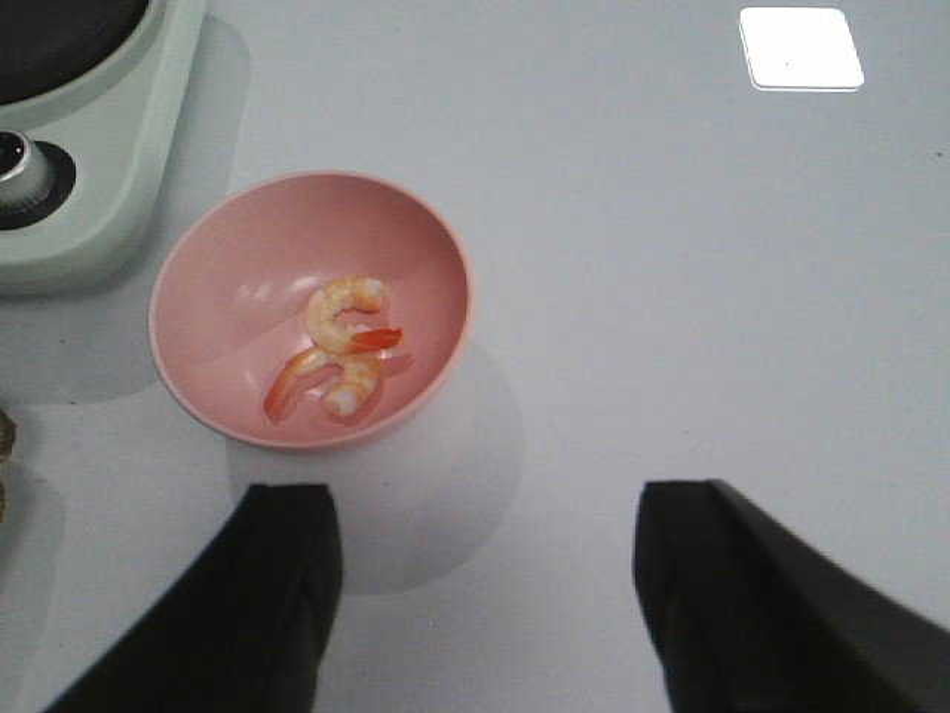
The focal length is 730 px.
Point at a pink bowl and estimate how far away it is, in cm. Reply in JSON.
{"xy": [235, 282], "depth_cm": 34.2}
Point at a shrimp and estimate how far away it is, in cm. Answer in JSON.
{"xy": [345, 293], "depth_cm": 35.7}
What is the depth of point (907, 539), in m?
0.323
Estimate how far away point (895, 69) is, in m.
0.458
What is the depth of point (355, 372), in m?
0.339
